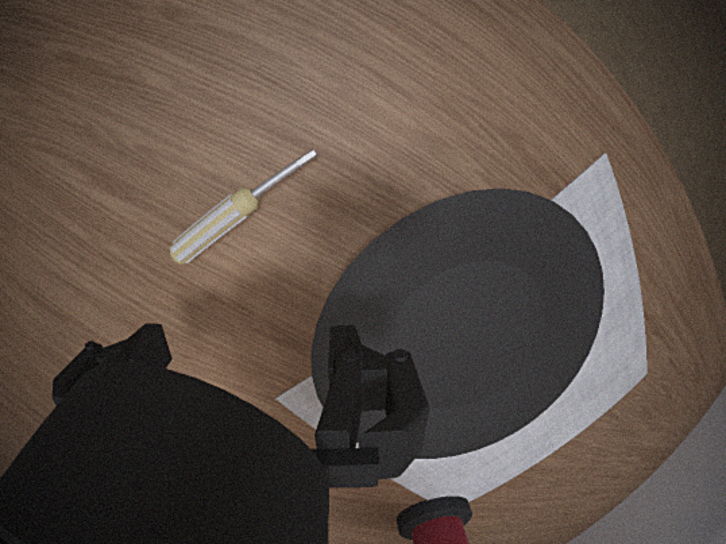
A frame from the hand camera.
Along the camera's viewing axis, the plate seen at 474,312 is 199 mm out.
Seen from the camera, the screwdriver seen at 228,215 lies at a depth of 153 mm.
The distance of pixel 454,415 from the screwdriver seen at 228,215 is about 213 mm.
In the real scene, the plate seen at 474,312 and pixel 336,315 are separated by 89 mm, point to point.
The distance from the camera to pixel 336,315 is 175 mm.
Pixel 346,70 has a depth from the camera of 145 mm.
Weighing pixel 454,415 against pixel 382,46 for camera distance, the nearer is pixel 382,46.
By my estimate, pixel 166,331 is 189 mm from the camera.
